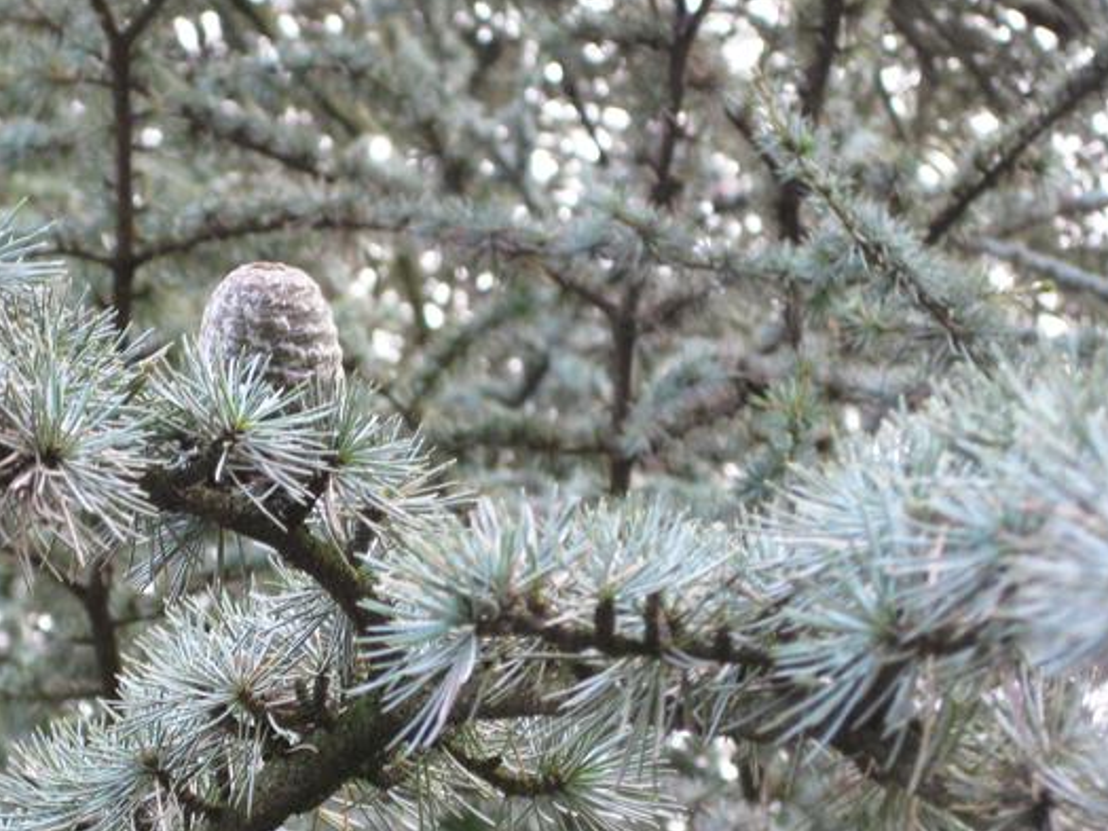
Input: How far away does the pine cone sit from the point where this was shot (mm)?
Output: 944 mm
